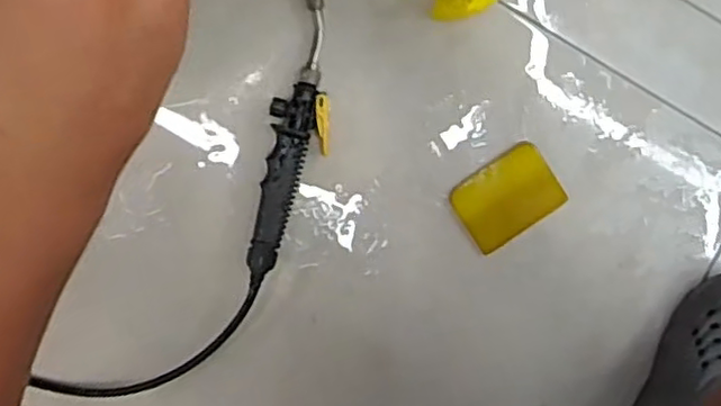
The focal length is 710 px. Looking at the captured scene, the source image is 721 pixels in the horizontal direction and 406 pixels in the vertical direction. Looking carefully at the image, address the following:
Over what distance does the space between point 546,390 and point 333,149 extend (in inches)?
12.34

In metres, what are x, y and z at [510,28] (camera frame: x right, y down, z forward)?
(0.139, -0.162, 0.646)

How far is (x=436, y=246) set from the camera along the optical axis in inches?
26.97

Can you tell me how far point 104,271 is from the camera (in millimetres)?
672

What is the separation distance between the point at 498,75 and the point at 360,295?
0.806 ft

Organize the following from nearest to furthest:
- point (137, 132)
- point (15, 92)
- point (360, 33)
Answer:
point (15, 92) → point (137, 132) → point (360, 33)

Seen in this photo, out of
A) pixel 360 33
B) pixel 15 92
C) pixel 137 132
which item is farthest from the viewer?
pixel 360 33

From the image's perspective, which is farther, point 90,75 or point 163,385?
point 163,385

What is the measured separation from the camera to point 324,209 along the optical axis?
2.207 ft

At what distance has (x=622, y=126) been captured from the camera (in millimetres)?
655

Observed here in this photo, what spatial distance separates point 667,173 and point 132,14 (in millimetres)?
554

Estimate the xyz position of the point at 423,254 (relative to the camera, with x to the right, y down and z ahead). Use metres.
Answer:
(0.061, 0.049, 0.685)

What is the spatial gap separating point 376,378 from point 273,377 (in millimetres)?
98

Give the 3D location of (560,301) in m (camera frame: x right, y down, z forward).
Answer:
(0.196, 0.097, 0.685)

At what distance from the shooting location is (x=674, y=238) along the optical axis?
67.6cm

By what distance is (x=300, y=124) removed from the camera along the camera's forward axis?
0.654m

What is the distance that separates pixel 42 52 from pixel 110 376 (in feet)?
1.566

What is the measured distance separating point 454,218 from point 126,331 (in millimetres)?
313

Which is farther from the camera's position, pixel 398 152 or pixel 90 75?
pixel 398 152

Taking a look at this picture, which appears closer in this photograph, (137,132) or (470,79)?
(137,132)

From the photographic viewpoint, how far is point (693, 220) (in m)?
0.672

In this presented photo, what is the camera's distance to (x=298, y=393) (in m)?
0.721

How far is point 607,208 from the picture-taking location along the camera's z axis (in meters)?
0.670
